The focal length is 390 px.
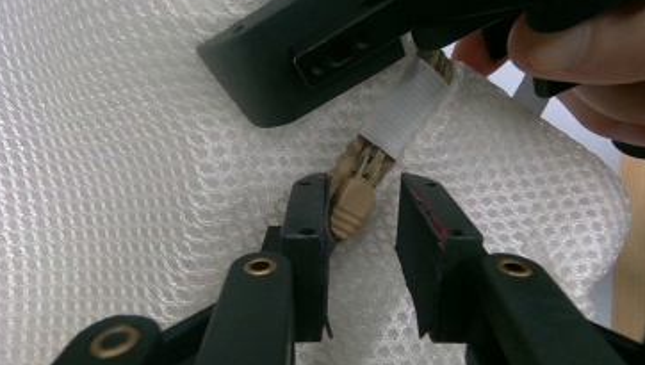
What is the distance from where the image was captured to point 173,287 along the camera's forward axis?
4.63 inches

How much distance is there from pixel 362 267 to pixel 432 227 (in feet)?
0.159

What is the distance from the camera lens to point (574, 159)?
0.374 feet

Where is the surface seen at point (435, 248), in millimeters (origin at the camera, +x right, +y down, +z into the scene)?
(21, 12, 72)

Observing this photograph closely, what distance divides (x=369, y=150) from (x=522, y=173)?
0.152 feet

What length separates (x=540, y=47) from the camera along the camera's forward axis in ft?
0.246

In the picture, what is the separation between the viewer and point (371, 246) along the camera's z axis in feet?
0.389

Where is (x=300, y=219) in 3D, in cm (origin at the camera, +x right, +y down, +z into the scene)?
(-0.4, 0.8, 7.8)

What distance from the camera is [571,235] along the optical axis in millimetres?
112

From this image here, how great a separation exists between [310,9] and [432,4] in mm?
23

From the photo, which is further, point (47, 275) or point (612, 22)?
point (47, 275)

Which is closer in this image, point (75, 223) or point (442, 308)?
point (442, 308)

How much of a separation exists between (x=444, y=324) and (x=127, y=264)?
3.74 inches

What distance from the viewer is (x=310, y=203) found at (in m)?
0.084

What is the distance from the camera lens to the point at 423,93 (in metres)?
0.111

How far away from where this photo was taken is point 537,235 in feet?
0.372

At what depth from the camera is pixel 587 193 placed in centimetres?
11.3

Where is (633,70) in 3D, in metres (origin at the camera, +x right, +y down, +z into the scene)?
(0.060, -0.022, 0.073)

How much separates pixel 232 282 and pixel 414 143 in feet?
0.232

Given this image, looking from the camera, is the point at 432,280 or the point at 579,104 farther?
the point at 579,104

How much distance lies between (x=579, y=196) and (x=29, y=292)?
166 mm
